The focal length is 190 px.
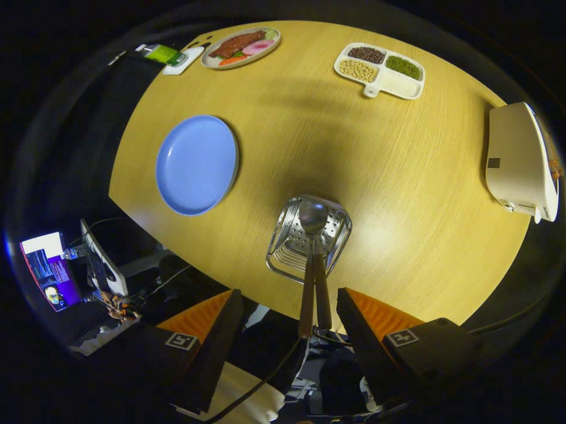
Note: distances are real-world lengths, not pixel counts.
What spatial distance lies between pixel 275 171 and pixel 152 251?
4.646 feet

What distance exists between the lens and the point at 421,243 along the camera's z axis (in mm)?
242

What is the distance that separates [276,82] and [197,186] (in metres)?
0.274

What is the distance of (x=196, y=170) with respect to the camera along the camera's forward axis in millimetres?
341

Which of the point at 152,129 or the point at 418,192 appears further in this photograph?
the point at 152,129

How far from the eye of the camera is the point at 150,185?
1.274ft

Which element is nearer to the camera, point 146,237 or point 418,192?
point 418,192

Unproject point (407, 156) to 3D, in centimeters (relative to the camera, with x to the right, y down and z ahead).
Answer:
(18.8, -10.0, 24.0)

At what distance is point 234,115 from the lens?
31.3 centimetres

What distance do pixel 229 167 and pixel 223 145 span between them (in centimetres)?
5.1

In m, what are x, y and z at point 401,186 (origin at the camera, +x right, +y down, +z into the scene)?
(0.177, -0.045, 0.248)

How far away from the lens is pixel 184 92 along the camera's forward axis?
34.1cm

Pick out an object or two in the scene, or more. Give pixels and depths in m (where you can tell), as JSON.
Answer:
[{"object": "blue plate", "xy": [196, 164], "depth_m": 0.339}, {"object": "white toaster", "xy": [521, 160]}, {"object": "monitor", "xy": [49, 268]}, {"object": "fork", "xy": [323, 290]}, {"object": "wire cutlery holder", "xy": [303, 239]}]

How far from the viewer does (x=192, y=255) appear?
14.30 inches

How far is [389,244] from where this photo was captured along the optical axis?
0.258 metres

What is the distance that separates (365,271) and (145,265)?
4.728 feet

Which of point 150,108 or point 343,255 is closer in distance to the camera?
point 343,255

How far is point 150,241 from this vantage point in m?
1.178
